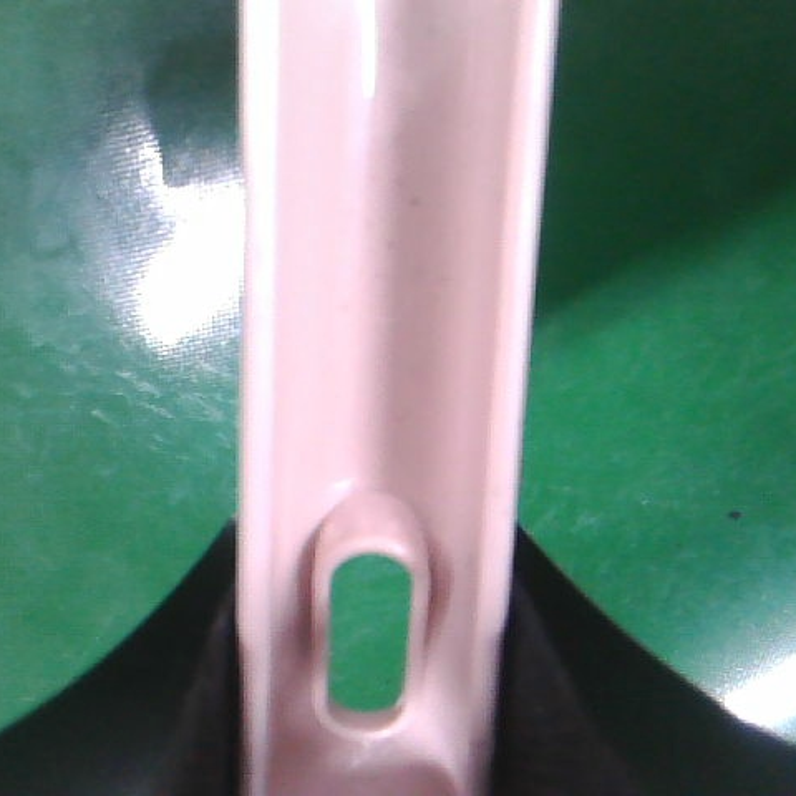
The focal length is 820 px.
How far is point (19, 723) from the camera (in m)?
0.070
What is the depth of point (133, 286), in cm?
17.4
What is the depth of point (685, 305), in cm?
17.0
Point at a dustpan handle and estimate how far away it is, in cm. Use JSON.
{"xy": [393, 115], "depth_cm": 10.9}
